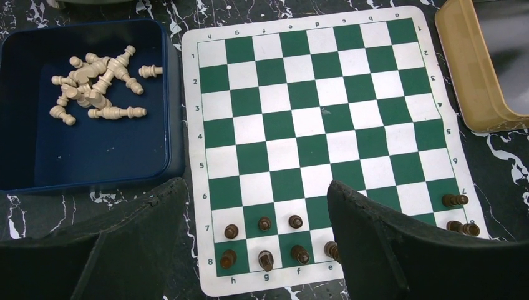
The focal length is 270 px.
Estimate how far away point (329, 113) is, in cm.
33.9
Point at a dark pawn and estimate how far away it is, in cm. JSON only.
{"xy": [450, 200], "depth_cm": 30.7}
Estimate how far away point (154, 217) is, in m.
0.10
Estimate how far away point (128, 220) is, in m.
0.09
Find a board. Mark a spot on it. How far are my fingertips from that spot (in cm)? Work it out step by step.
Where the fingertips would meet: pixel (255, 185), depth ≈ 14.9 cm
Board: pixel (318, 107), depth ≈ 34.1 cm
Forward = object depth − fingertip depth = 34.1 − 14.9 = 19.2 cm
Right of the fingertips ≈ 7.7 cm
Down from the fingertips ≈ -7.4 cm
Straight-line distance = √(forward² + right² + down²) = √(19.2² + 7.7² + (-7.4)²) = 22.0 cm
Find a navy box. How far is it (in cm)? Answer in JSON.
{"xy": [98, 154], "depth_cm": 32.8}
